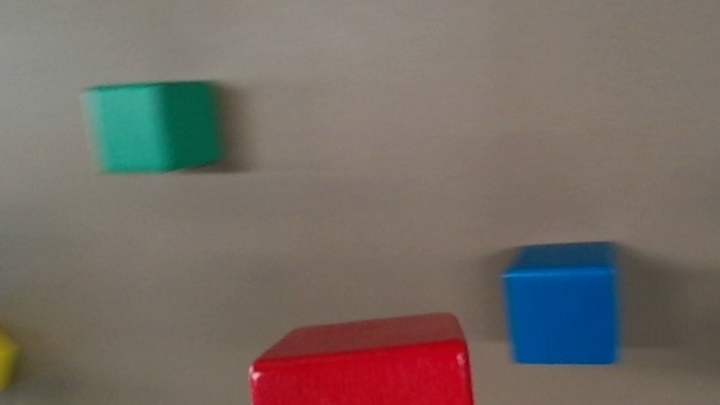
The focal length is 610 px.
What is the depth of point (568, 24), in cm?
29.7
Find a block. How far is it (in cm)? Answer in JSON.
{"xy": [361, 404], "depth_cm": 13.7}
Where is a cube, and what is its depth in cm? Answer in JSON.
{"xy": [159, 124], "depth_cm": 33.7}
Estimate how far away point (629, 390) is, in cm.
33.2
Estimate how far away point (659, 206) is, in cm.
30.4
